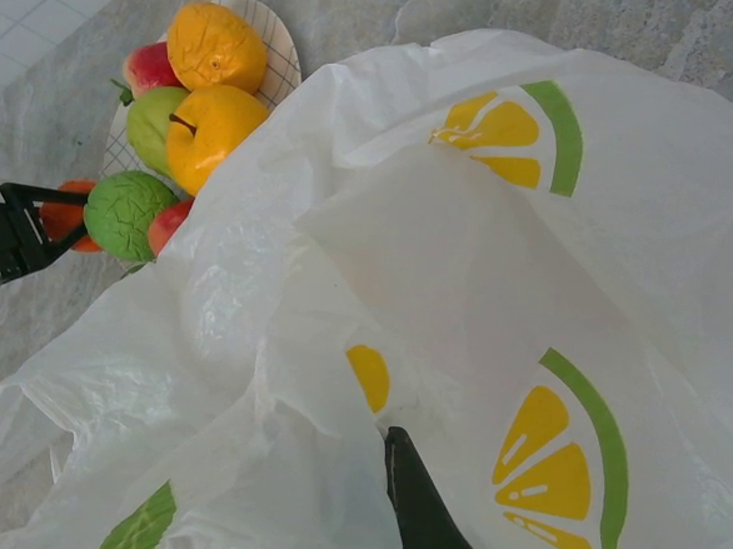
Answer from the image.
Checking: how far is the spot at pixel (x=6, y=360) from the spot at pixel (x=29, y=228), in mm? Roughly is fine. About 297 mm apart.
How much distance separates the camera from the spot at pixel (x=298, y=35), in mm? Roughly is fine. It's roughly 379 mm from the lens.
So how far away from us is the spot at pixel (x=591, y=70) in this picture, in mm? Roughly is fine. The camera is 203 mm from the spot at pixel (x=591, y=70).
